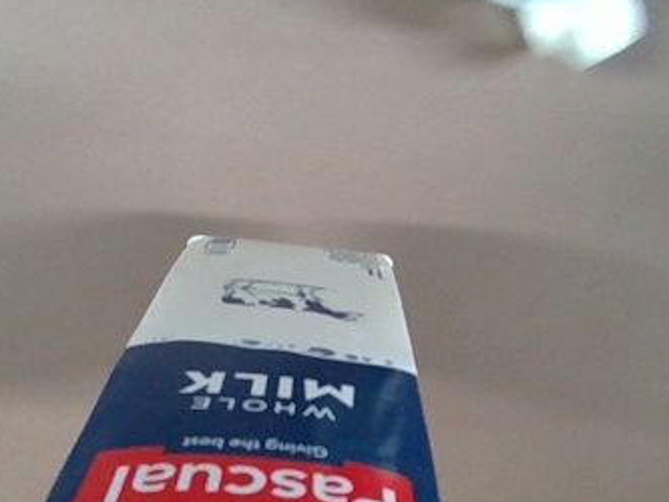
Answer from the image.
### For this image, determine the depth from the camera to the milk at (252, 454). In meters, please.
0.130 metres.

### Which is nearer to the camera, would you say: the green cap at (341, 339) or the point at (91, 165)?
I can't find the green cap in this picture.

